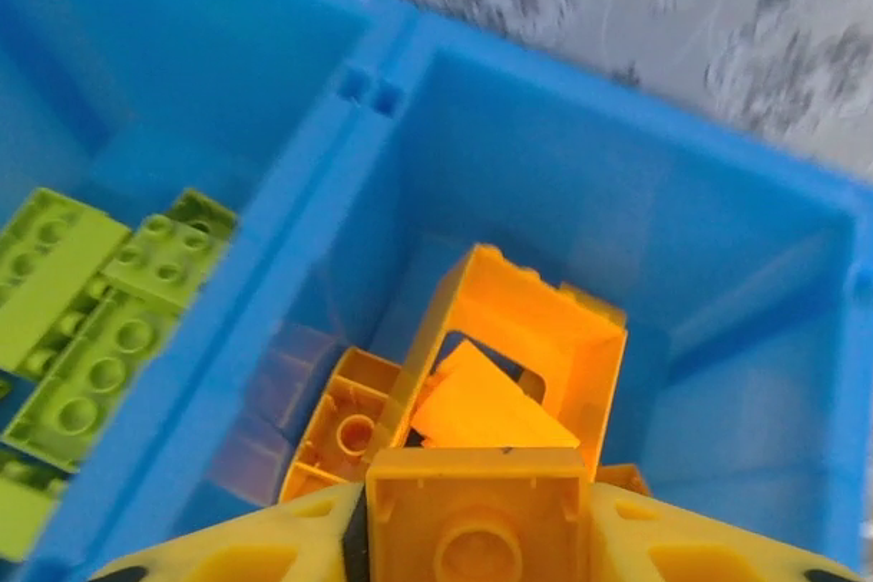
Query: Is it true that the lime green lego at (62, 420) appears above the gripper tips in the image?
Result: Yes.
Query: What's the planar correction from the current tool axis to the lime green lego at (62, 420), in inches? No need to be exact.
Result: In the end effector's frame, pointing the fingers straight at the lime green lego at (62, 420) calls for a shift of 6 inches left and 2 inches down.
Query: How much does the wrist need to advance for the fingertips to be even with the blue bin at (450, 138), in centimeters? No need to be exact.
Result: 13 centimeters forward.
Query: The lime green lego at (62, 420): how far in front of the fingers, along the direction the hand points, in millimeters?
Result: Around 86 millimeters forward.
